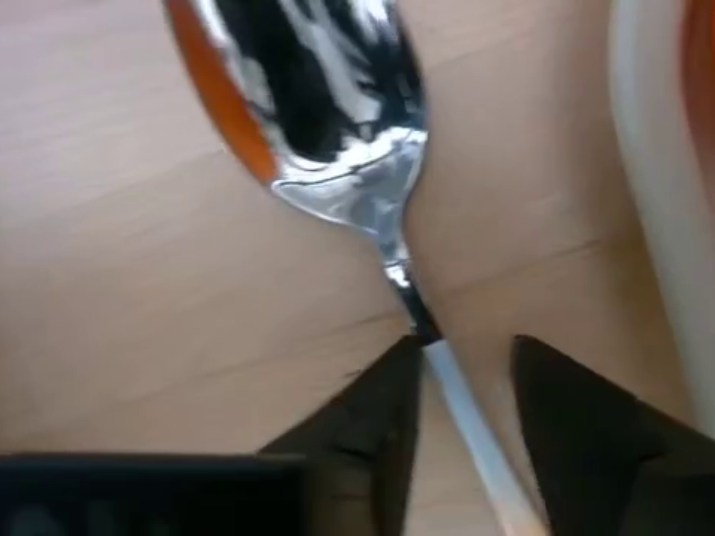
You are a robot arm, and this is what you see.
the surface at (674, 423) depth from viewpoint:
6.0 cm
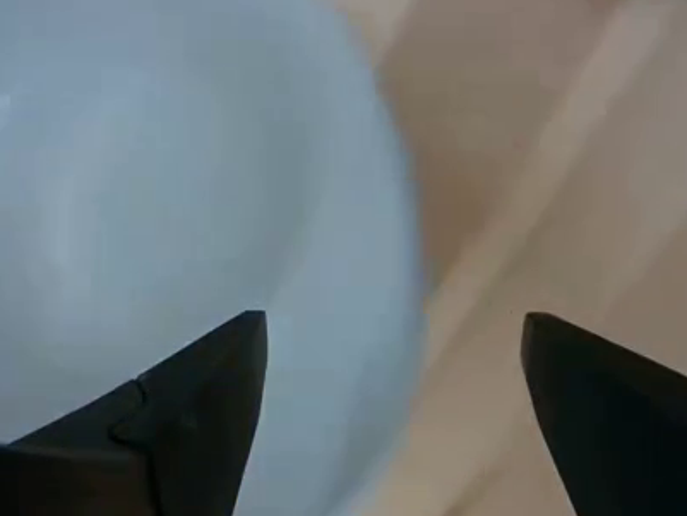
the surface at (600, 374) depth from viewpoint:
7.9 cm
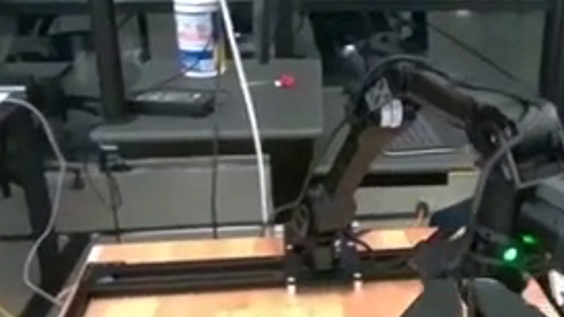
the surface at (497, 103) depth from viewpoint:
63.1 cm
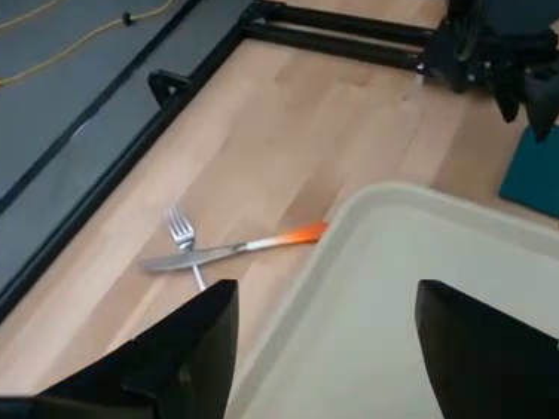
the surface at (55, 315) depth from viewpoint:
56.6 cm
